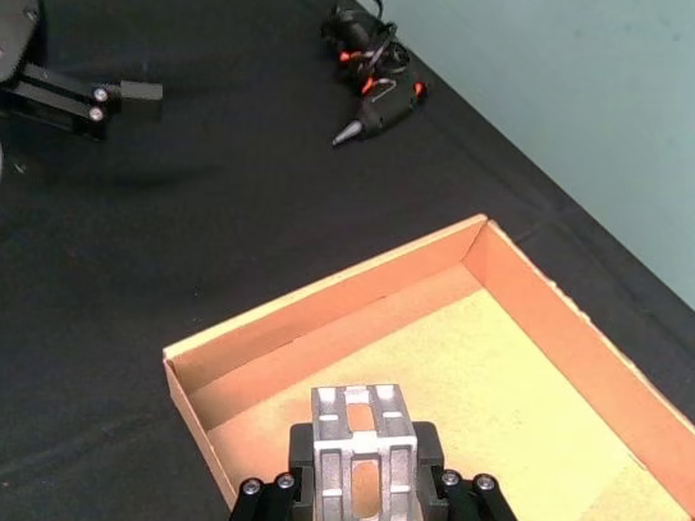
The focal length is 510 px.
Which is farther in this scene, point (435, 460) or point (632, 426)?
point (632, 426)

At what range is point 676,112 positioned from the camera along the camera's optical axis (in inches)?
22.67

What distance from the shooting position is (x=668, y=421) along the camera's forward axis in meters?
0.256

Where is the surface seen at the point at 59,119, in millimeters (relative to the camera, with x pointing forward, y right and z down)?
(215, -126, -62)

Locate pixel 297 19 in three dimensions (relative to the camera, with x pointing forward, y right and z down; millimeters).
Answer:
(482, -48, -230)

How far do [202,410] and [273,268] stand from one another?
9.5 centimetres

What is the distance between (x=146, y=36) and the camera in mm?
410

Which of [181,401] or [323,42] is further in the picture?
[323,42]

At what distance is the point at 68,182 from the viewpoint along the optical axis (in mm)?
298

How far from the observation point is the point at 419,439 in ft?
0.496

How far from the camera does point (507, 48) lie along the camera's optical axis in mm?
730

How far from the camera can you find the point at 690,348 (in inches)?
13.11

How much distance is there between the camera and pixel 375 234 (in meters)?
0.334

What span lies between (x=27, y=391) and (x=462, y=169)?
32.0 cm

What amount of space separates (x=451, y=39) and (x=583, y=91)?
0.245 meters

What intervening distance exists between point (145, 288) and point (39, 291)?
0.052 meters
